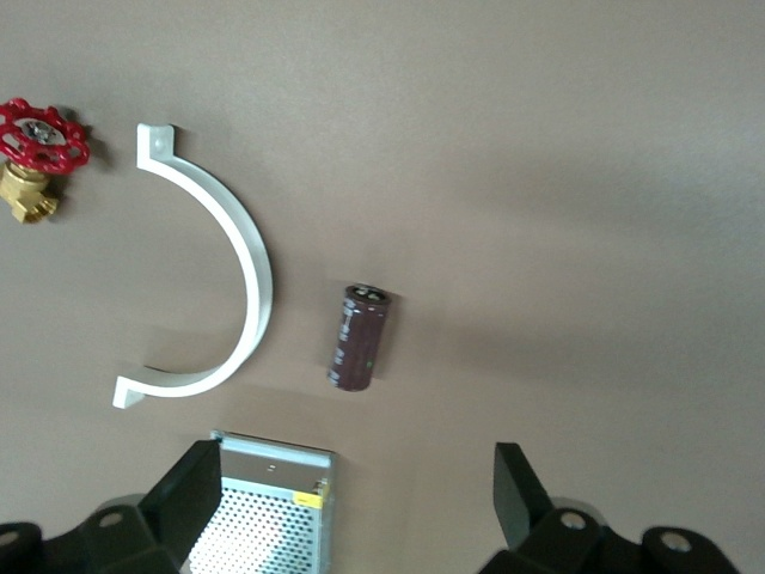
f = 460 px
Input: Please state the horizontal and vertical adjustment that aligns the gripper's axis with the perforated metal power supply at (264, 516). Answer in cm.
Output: 7.4 cm to the left; 10.6 cm down
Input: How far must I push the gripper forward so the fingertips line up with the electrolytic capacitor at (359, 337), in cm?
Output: about 11.7 cm
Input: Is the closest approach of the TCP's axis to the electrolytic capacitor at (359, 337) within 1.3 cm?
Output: no
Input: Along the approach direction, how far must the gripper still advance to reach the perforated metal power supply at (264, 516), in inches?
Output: about 5.8 in
